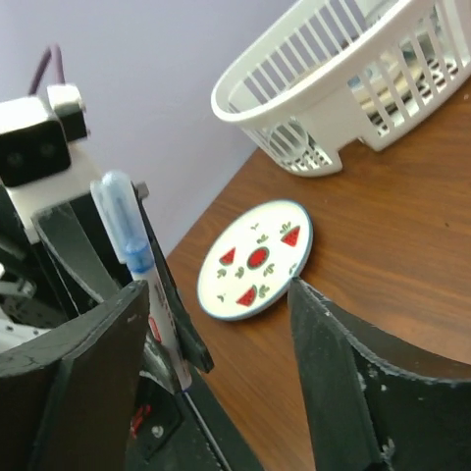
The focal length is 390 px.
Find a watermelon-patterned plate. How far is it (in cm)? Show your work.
Location: (253, 260)
Endpoints: (212, 316), (297, 203)
Size in the image = sqrt((297 - 212)**2 + (316 - 203)**2) = 141 px
True size ~ 20.3 cm
Distance from the camera = focal length * true size / size in the image = 390 * 20.3 / 141 = 56.1 cm
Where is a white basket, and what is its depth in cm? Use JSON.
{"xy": [340, 73], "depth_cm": 43.6}
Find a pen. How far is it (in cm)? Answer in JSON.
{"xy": [113, 193], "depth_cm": 14.3}
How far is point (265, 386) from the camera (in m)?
0.429
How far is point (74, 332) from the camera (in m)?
0.092
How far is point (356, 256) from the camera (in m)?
0.452
